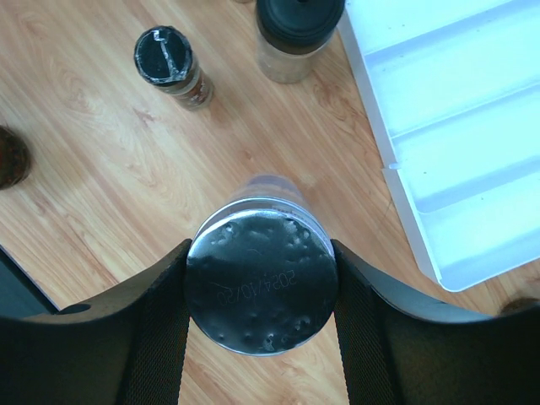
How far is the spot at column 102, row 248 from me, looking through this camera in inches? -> about 13.5 inches
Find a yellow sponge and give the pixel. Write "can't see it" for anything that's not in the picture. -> can't see it
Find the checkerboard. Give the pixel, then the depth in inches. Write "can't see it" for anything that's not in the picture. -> can't see it
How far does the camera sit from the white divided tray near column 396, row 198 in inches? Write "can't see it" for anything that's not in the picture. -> about 13.0 inches
